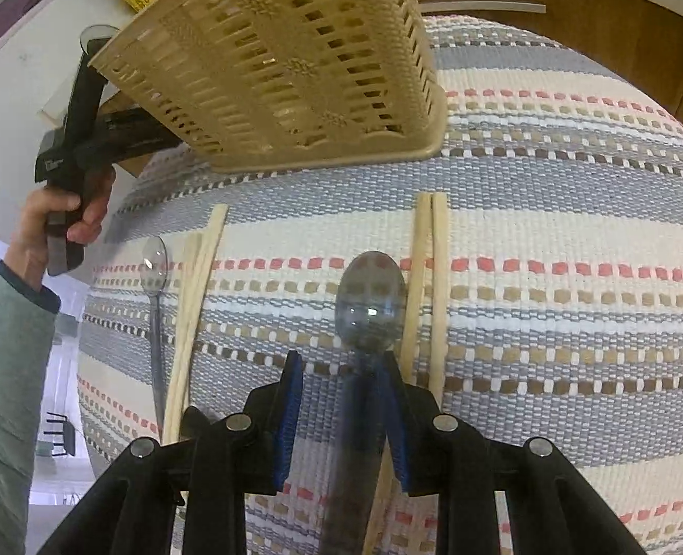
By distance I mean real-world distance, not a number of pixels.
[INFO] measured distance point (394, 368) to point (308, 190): 5 inches
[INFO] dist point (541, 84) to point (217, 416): 12 inches
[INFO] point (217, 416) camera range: 7 inches
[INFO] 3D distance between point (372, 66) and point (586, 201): 5 inches
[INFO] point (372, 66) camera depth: 5 inches
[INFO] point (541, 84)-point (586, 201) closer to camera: point (586, 201)
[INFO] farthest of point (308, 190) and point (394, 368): point (308, 190)
